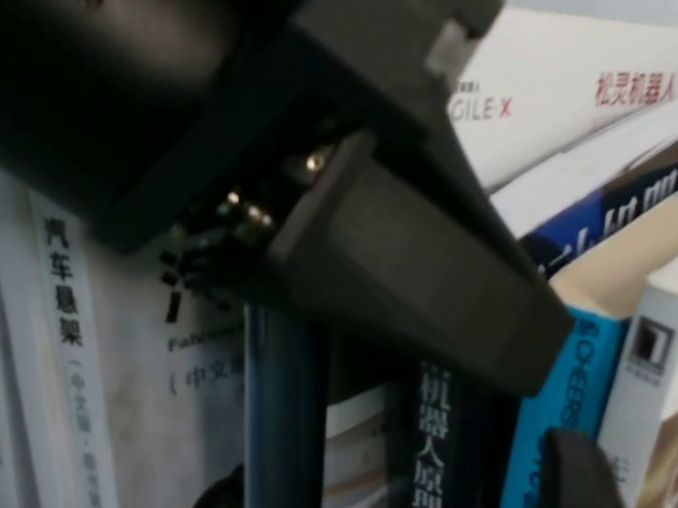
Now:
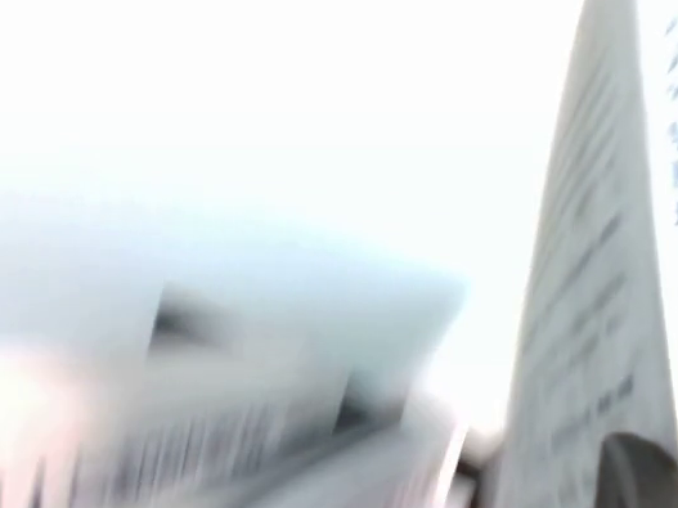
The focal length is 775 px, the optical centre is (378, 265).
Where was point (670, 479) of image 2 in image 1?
on the gripper
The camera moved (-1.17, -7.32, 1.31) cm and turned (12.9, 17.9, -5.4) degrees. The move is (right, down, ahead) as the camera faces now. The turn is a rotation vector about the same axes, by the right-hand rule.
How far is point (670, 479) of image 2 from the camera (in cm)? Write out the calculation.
Same point in image 1: it moves with the camera, so can't triangulate
Depth by eye ≈ 9.4 cm
